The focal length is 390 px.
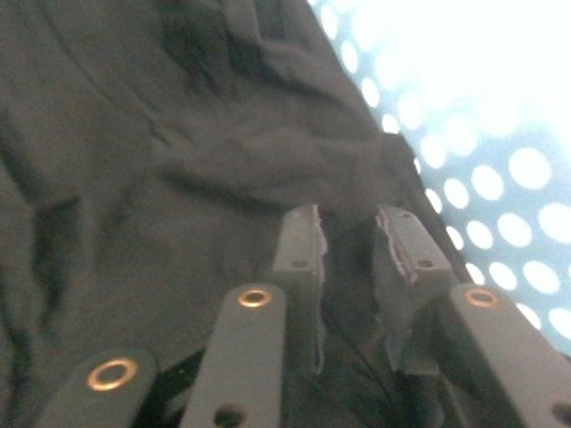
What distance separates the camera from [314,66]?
14.3cm

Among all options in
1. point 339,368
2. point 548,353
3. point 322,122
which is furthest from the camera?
point 322,122

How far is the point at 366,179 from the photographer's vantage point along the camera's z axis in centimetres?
13.2

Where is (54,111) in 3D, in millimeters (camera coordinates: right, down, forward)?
(-76, -34, 131)

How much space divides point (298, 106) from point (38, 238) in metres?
0.096

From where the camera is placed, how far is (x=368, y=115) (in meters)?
0.141

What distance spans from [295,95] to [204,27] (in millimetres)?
40

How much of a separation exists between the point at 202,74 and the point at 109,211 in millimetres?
60

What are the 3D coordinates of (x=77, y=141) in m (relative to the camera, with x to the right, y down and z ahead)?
(-0.068, -0.024, 0.130)

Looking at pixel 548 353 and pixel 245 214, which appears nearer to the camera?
pixel 548 353

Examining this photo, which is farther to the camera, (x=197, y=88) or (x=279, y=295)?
(x=197, y=88)

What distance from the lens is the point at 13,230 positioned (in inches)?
4.61

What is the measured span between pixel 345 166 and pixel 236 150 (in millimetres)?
38

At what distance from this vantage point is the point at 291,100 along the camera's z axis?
0.145 meters

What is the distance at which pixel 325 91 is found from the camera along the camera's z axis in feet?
0.464

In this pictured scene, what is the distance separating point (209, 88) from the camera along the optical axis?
5.67 inches

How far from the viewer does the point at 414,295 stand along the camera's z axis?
7.6 centimetres

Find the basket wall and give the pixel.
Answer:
(504,204)
